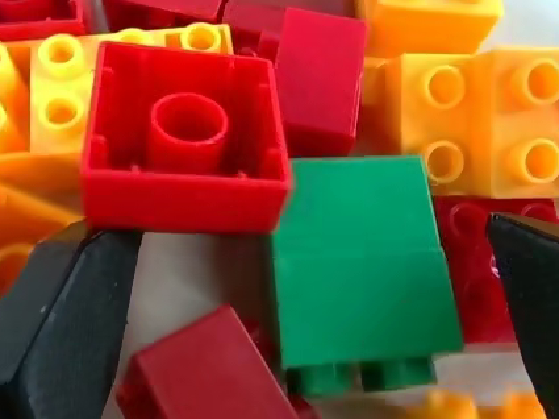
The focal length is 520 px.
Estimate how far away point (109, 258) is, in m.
0.080
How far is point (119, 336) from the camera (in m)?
0.087
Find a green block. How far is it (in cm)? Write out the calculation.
Pixel: (363, 293)
Edge pixels: (353, 158), (374, 389)
Size in the image = √((374 − 353)² + (389 − 158)²) = 232 px
True size ≈ 4.5 cm
Distance = focal length × true size ÷ size in the image = 520 × 4.5 ÷ 232 = 10.1 cm
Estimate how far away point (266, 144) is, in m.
0.089
